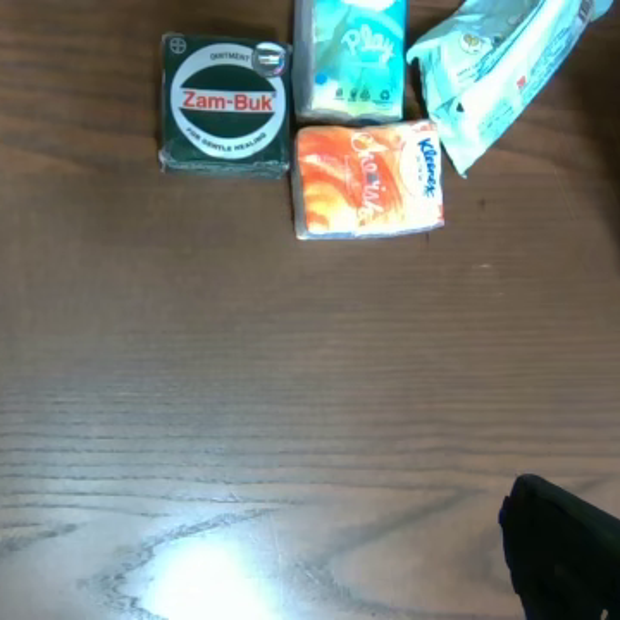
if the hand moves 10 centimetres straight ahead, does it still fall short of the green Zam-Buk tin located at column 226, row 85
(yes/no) yes
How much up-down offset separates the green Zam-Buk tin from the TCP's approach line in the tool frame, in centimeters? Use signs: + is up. 5.2
